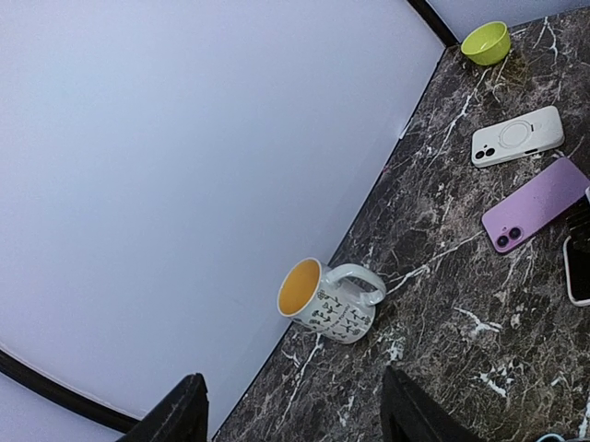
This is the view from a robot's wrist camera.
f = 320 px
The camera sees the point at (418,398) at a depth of 69 mm.
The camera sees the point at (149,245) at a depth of 507 mm.
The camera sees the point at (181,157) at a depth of 511 mm.
